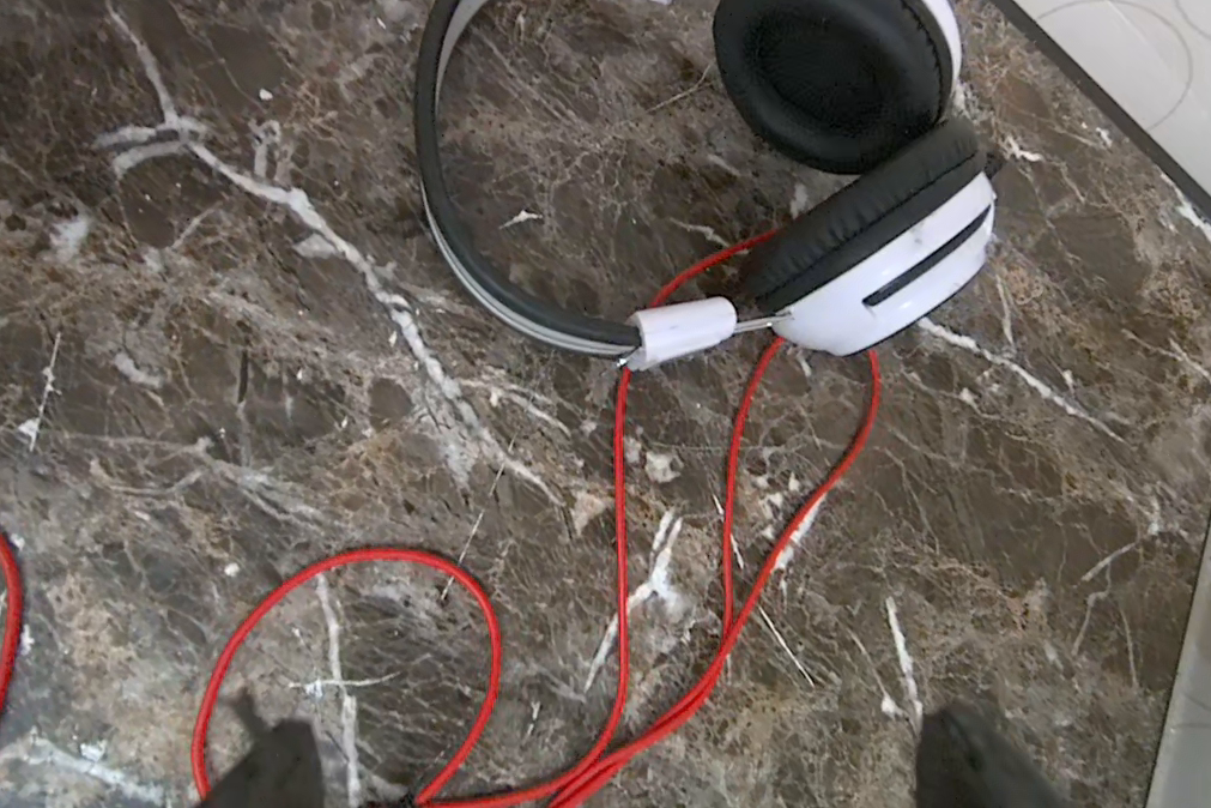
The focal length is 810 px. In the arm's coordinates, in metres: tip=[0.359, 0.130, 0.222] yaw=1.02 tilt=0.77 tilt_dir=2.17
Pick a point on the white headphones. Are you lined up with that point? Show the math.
White headphones: at (839, 40)
Spot straight below the gripper: (397, 577)
Error right in the image ≈ 0.145 m
Error up in the image ≈ 0.184 m
Image right, in the arm's axes = (cos(yaw), sin(yaw)) = (cos(1.02), sin(1.02)) = (0.523, 0.852)
Image up, in the arm's axes = (-sin(yaw), cos(yaw)) = (-0.852, 0.523)
Move = error right * image right + error up * image up = 0.145 * (0.523, 0.852) + 0.184 * (-0.852, 0.523) = (-0.081, 0.220) m
Target = tip + move = (0.359, 0.130) + (-0.081, 0.220) = (0.278, 0.350) m
Length of the move = sqrt((-0.081)^2 + 0.220^2) = 0.234 m
Lined up (within 0.02 m)? 0.234 >= 0.02, so no
